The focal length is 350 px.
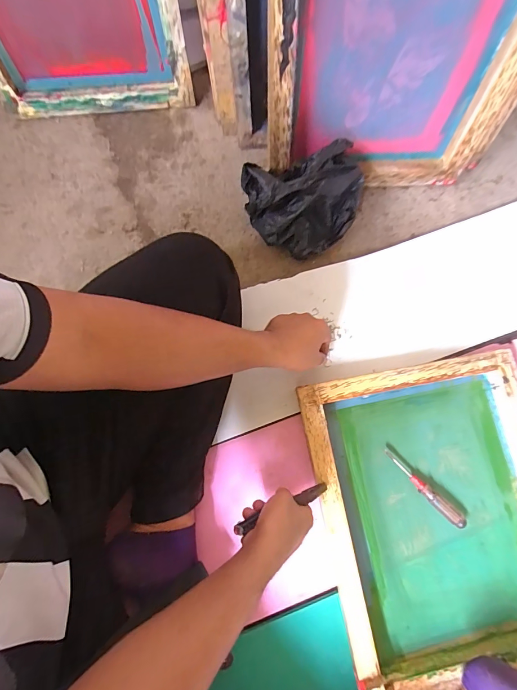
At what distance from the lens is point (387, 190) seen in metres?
0.687

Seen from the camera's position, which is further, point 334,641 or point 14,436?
point 334,641

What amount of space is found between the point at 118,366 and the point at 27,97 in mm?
628

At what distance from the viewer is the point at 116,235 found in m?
0.688

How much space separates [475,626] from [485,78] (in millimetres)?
835

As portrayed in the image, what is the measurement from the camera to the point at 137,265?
19.80 inches

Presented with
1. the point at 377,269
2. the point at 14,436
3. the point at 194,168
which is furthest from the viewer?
the point at 194,168

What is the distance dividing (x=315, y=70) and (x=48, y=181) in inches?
19.89

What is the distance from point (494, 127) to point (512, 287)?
11.04 inches

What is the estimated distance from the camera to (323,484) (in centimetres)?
53.0

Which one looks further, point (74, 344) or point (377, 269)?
point (377, 269)

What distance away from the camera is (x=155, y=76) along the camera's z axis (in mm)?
702

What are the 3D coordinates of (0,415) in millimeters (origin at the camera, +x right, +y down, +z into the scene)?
(-303, 84, 435)

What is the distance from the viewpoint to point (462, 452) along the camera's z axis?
574 millimetres

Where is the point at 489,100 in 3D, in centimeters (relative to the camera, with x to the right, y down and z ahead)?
(35.4, -37.2, 53.5)

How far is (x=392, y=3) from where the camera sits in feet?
1.507

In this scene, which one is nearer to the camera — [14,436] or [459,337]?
[14,436]

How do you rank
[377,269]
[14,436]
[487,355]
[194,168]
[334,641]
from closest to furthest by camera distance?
1. [14,436]
2. [334,641]
3. [487,355]
4. [377,269]
5. [194,168]

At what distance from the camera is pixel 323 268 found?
655 mm

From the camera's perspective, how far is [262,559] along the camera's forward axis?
0.394 meters

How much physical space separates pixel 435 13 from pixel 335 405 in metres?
0.561

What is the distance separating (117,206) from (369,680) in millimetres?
869

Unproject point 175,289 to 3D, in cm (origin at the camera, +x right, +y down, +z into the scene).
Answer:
(-11.5, -7.8, 51.6)
